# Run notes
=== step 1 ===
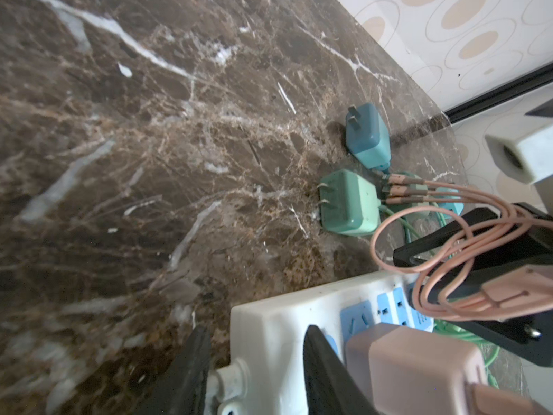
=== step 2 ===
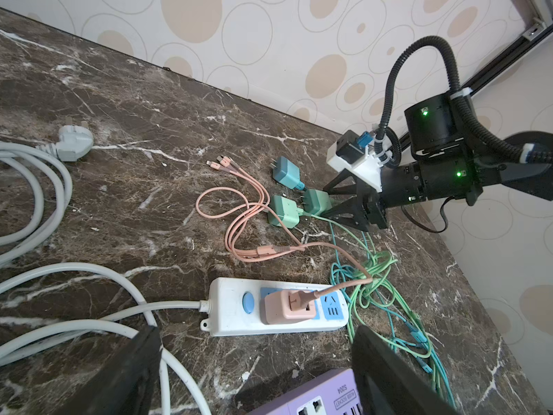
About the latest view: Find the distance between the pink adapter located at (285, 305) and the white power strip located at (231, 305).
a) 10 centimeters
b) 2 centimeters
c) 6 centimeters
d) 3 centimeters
c) 6 centimeters
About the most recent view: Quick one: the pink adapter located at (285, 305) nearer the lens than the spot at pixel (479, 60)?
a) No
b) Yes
b) Yes
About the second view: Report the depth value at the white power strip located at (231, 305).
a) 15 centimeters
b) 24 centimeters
b) 24 centimeters
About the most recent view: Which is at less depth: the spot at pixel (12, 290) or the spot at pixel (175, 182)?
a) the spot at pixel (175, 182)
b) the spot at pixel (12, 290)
b) the spot at pixel (12, 290)
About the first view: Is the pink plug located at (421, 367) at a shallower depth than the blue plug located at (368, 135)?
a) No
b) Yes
b) Yes
